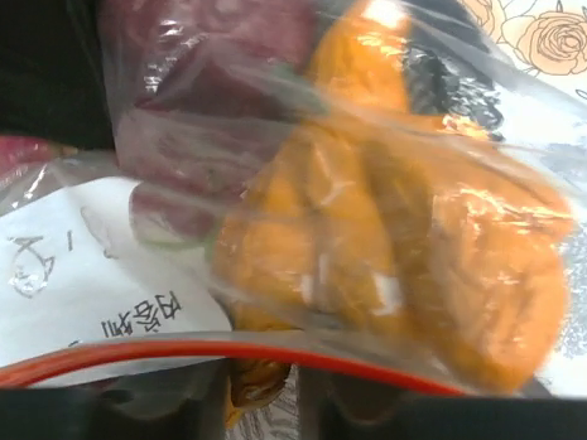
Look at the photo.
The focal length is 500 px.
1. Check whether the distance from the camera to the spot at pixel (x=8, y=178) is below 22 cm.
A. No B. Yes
B.
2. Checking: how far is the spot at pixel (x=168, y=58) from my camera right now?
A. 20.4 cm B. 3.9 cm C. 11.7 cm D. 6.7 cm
C.
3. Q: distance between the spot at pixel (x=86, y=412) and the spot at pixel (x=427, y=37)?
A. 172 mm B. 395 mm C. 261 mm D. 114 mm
D.
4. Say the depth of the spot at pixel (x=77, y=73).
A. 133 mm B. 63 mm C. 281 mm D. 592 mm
A.
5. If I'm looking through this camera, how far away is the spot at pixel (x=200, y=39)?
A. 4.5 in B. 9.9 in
A.
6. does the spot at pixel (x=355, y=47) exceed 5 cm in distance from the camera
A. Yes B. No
A.
